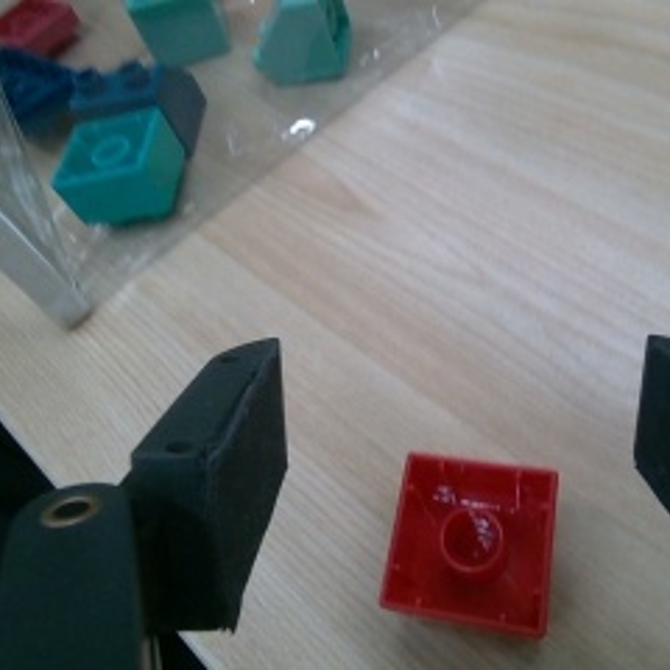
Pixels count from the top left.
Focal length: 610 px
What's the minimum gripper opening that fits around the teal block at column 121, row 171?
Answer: 4.1 cm
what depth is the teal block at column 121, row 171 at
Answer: 19.2 cm
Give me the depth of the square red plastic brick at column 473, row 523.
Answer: 12.8 cm
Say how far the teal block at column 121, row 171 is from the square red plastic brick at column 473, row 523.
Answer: 15.3 cm
